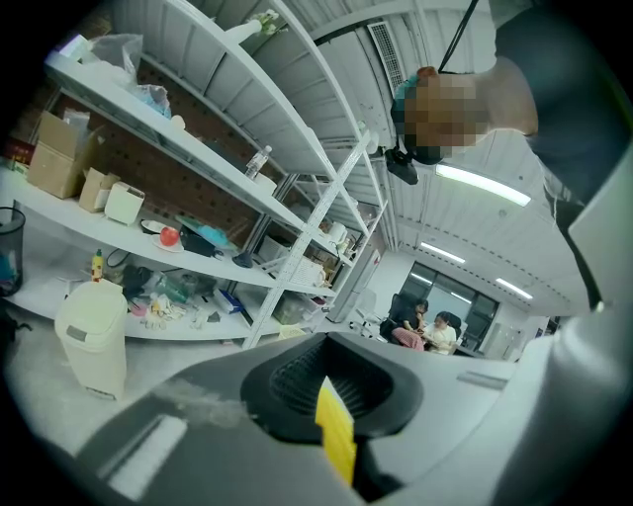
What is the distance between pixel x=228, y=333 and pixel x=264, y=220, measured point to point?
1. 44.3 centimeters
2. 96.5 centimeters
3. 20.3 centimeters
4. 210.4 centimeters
2
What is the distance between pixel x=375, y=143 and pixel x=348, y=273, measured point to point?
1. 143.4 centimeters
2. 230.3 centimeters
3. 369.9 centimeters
1
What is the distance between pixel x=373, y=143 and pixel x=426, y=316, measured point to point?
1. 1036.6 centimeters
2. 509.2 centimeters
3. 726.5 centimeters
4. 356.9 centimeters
2
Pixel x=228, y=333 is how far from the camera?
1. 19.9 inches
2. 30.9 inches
2
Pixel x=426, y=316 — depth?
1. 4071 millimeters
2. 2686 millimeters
1
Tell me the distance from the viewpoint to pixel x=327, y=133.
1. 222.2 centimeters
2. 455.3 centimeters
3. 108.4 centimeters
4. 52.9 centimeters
3
